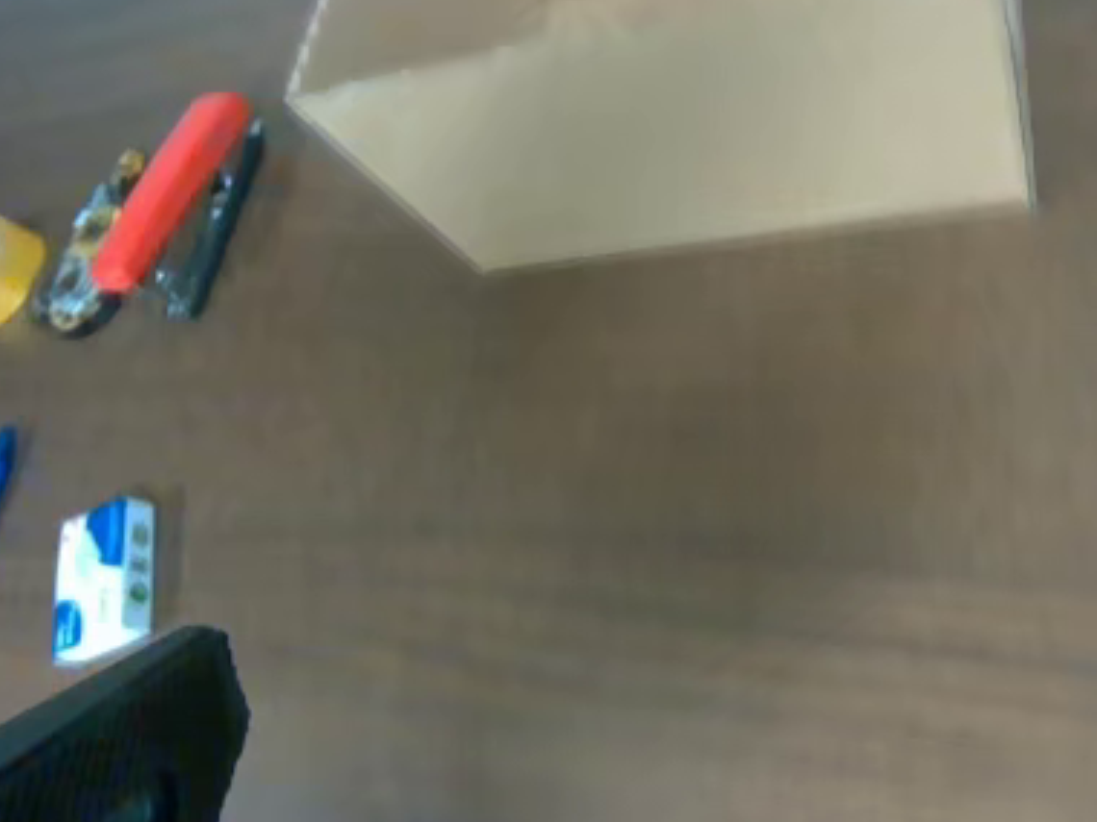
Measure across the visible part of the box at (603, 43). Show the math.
Real size ≈ 19.8 cm
Edges: (304, 43), (1017, 43)
Apparent size = 1017 − 304 = 713 px
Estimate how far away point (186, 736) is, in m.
0.085
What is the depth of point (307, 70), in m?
0.271
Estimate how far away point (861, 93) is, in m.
0.241
